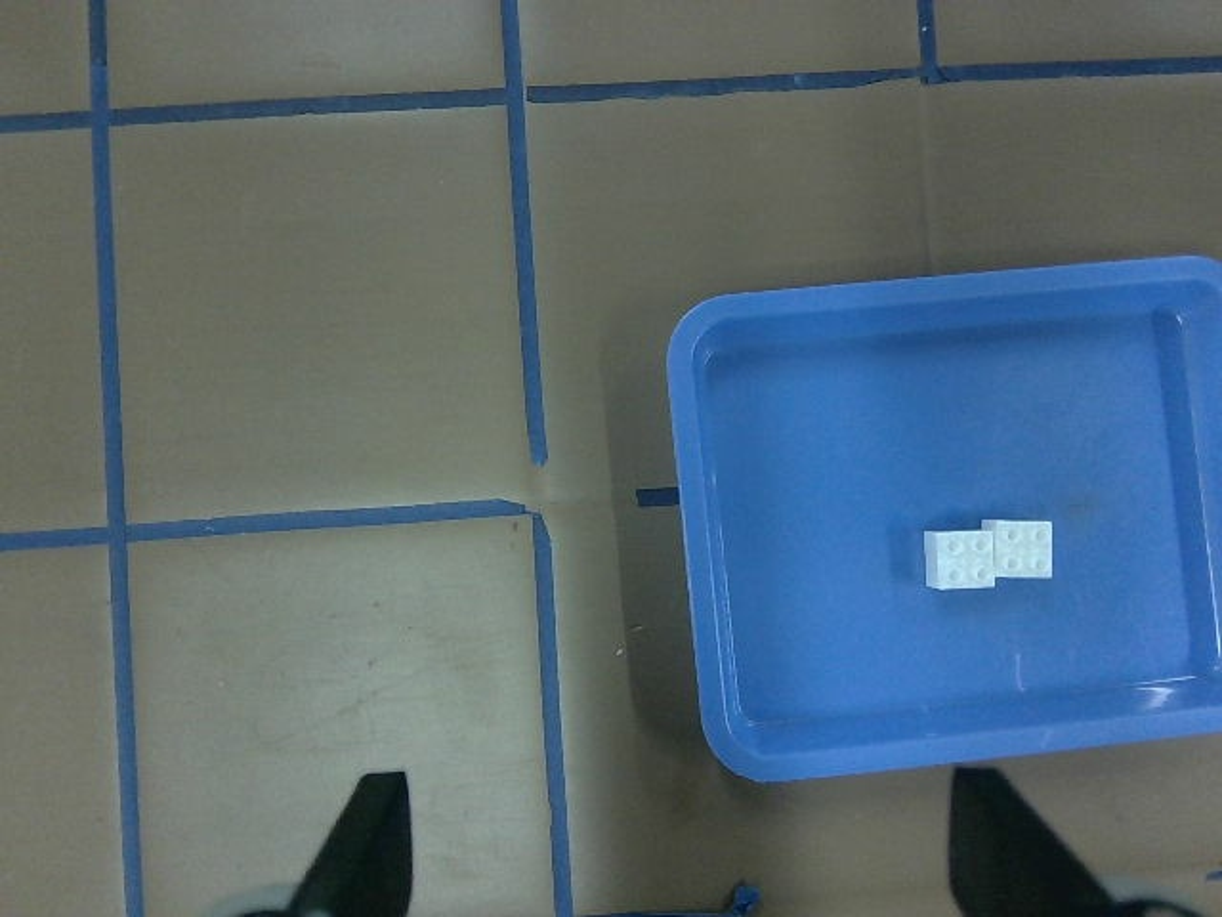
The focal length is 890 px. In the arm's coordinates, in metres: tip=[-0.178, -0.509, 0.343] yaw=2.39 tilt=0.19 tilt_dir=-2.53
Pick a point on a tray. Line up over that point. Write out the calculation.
Tray: pixel (745, 381)
Spot straight below the gripper: (619, 609)
Offset right in the image ≈ 0.075 m
Offset up in the image ≈ 0.130 m
Image right, in the arm's axes = (cos(yaw), sin(yaw)) = (cos(2.39), sin(2.39)) = (-0.731, 0.683)
Image up, in the arm's axes = (-sin(yaw), cos(yaw)) = (-0.683, -0.731)
Move = offset right · image right + offset up · image up = 0.075 · (-0.731, 0.683) + 0.130 · (-0.683, -0.731) = (-0.144, -0.044) m
Goal = tip + move = (-0.178, -0.509) + (-0.144, -0.044) = (-0.322, -0.553) m
Distance to move = √((-0.144)² + (-0.044)²) = 0.151 m
Lined up before the move (within 0.02 m)? 0.151 ≥ 0.02, so no
